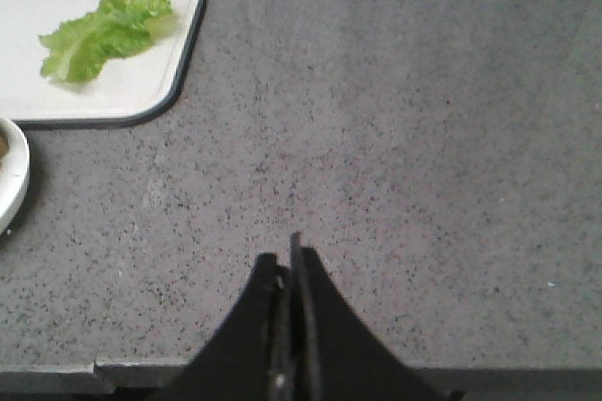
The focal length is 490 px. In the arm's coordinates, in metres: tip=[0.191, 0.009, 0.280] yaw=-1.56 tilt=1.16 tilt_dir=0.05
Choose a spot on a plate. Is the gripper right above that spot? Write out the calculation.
Plate: pixel (0, 203)
Where the gripper would land: below the picture
Offset right in the picture: about -0.219 m
Offset up in the picture: about 0.169 m
Picture right, in the arm's axes = (cos(yaw), sin(yaw)) = (cos(-1.56), sin(-1.56)) = (0.011, -1.000)
Picture up, in the arm's axes = (-sin(yaw), cos(yaw)) = (1.000, 0.011)
Move = offset right * picture right + offset up * picture up = -0.219 * (0.011, -1.000) + 0.169 * (1.000, 0.011) = (0.167, 0.221) m
Goal = tip + move = (0.191, 0.009) + (0.167, 0.221) = (0.358, 0.230) m
Distance to move = sqrt(0.167^2 + 0.221^2) = 0.277 m
Lined up (within 0.02 m)? 0.277 >= 0.02, so no
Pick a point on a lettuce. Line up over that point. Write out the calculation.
Lettuce: pixel (127, 21)
Where the gripper would land: below the picture
Offset right in the picture: about -0.162 m
Offset up in the picture: about 0.369 m
Picture right, in the arm's axes = (cos(yaw), sin(yaw)) = (cos(-1.56), sin(-1.56)) = (0.011, -1.000)
Picture up, in the arm's axes = (-sin(yaw), cos(yaw)) = (1.000, 0.011)
Move = offset right * picture right + offset up * picture up = -0.162 * (0.011, -1.000) + 0.369 * (1.000, 0.011) = (0.367, 0.166) m
Goal = tip + move = (0.191, 0.009) + (0.367, 0.166) = (0.558, 0.175) m
Distance to move = sqrt(0.367^2 + 0.166^2) = 0.403 m
Lined up already (within 0.02 m)? 0.403 >= 0.02, so no
